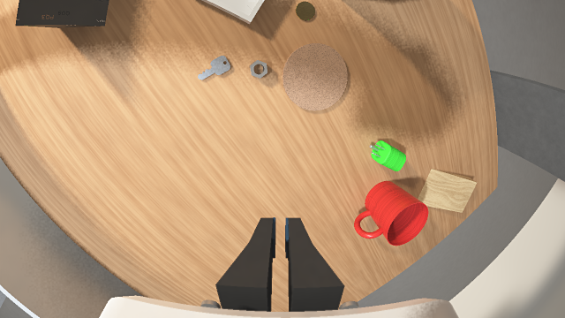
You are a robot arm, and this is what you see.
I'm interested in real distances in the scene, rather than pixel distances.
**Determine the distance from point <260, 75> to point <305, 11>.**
9.8 centimeters

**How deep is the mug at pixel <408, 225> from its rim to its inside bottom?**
8.0 centimeters

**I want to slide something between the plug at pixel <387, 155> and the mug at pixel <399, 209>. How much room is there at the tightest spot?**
3.1 centimeters

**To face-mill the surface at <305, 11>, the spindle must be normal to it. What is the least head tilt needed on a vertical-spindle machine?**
0 degrees

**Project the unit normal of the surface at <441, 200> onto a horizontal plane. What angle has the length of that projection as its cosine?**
79 degrees

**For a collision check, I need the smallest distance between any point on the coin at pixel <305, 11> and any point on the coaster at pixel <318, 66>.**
3.0 centimeters

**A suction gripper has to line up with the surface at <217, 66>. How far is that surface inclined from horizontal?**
1 degree

